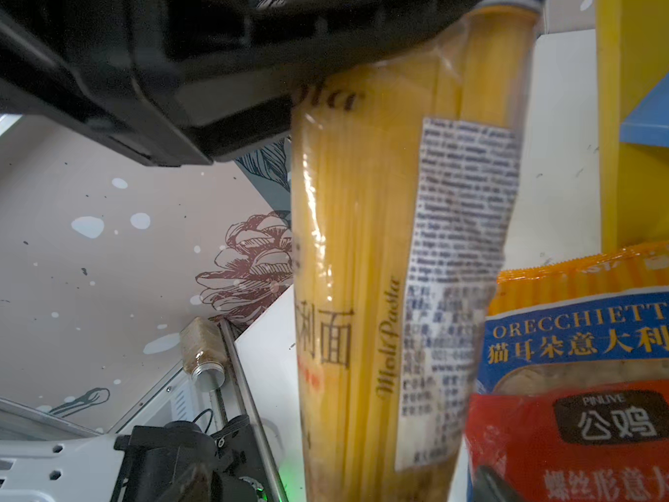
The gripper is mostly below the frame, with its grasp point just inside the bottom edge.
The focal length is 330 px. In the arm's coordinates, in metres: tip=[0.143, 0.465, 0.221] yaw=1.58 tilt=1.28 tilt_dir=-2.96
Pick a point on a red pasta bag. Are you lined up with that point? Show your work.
Red pasta bag: pixel (666, 473)
Where the gripper would land, going straight down: (337, 480)
Error right in the image: about 0.103 m
Error up in the image: about 0.020 m
Image right, in the arm's axes = (cos(yaw), sin(yaw)) = (cos(1.58), sin(1.58)) = (-0.009, 1.000)
Image up, in the arm's axes = (-sin(yaw), cos(yaw)) = (-1.000, -0.009)
Move = error right * image right + error up * image up = 0.103 * (-0.009, 1.000) + 0.020 * (-1.000, -0.009) = (-0.021, 0.103) m
Goal = tip + move = (0.143, 0.465) + (-0.021, 0.103) = (0.122, 0.568) m
Distance to move = sqrt((-0.021)^2 + 0.103^2) = 0.105 m
Lined up (within 0.02 m)? 0.105 >= 0.02, so no
